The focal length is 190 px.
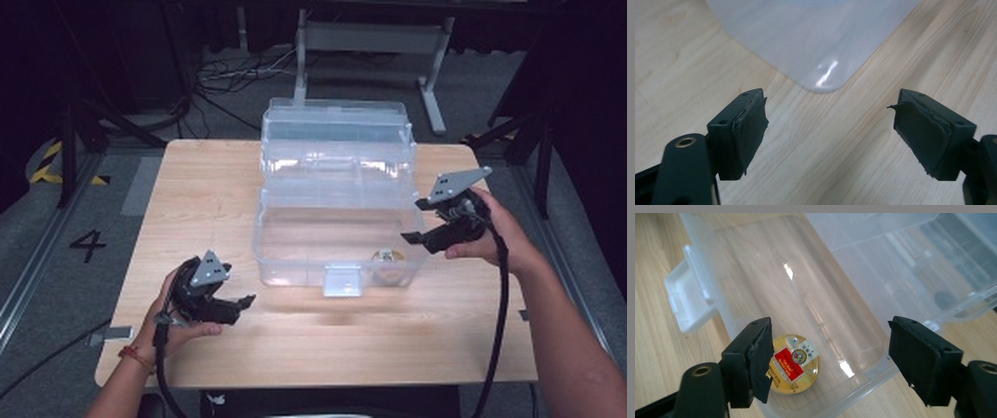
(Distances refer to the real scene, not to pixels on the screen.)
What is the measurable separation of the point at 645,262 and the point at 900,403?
1.339 ft

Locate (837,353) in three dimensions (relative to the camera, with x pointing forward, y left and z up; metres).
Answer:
(0.260, -0.031, -0.053)

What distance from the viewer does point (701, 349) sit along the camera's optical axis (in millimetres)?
230

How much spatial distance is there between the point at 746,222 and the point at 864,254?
222mm

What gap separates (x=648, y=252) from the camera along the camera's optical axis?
0.894 feet

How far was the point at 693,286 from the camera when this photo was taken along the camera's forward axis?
0.186 m

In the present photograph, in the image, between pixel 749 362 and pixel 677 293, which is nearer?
pixel 749 362

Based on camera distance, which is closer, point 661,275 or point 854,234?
point 661,275

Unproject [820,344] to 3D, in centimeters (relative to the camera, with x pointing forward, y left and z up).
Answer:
(26.1, -0.7, -4.0)

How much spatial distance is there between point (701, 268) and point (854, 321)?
0.208 meters

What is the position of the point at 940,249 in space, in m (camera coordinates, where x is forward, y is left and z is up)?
(0.391, -0.265, 0.139)

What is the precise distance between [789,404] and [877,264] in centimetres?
27.6

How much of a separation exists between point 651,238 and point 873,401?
15.88 inches

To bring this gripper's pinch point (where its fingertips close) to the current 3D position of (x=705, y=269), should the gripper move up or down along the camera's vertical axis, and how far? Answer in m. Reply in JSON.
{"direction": "up", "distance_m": 0.049}

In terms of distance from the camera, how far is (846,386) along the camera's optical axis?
24.5 centimetres

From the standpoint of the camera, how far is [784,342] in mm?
225

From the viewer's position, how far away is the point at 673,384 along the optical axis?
21.0 centimetres

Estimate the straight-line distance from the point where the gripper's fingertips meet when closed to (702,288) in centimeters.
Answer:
12.1

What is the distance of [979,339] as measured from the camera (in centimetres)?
31.7

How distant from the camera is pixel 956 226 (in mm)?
431

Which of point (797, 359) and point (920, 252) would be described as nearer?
point (797, 359)

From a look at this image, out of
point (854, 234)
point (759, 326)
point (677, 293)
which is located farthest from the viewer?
point (854, 234)

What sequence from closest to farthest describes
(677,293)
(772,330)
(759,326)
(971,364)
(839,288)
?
(971,364), (759,326), (677,293), (772,330), (839,288)

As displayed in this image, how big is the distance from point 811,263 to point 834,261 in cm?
4.3

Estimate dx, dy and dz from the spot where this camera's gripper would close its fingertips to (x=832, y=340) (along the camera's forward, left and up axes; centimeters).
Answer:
(15.3, -1.4, -2.9)

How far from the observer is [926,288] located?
0.341 metres

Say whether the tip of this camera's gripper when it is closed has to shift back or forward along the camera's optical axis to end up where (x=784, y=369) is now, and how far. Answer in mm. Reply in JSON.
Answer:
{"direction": "forward", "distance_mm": 100}
